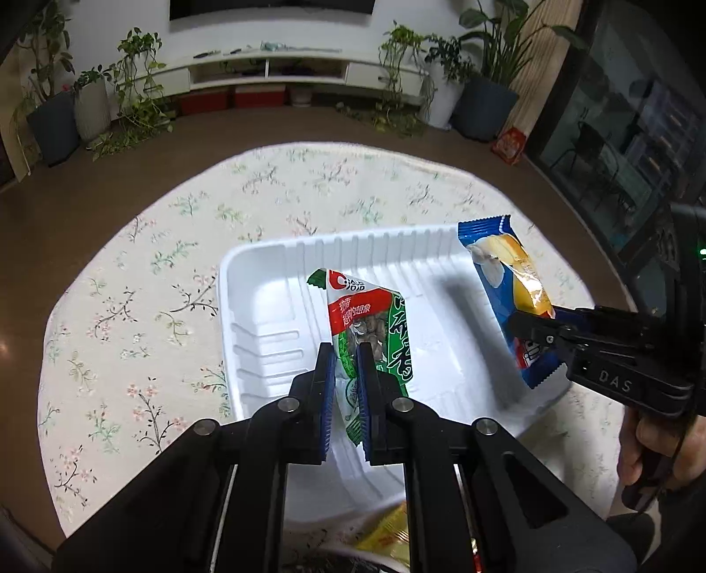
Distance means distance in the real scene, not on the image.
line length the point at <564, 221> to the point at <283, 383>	206.5 cm
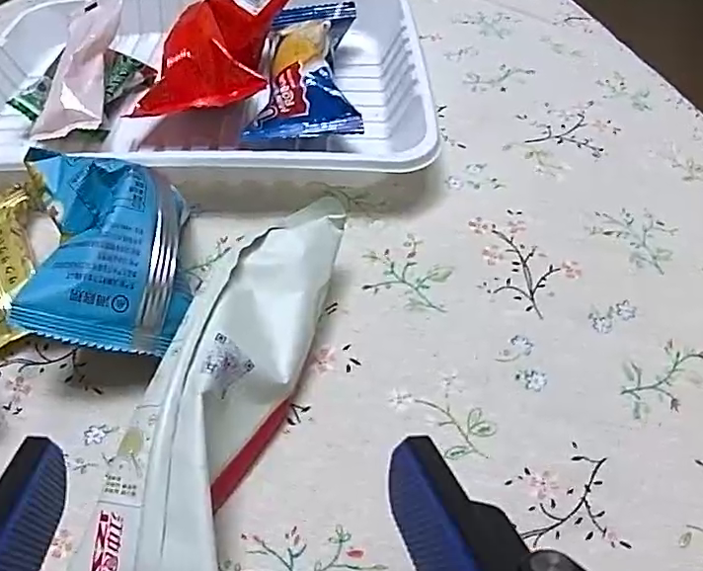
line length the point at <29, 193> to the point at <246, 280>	13.9 cm
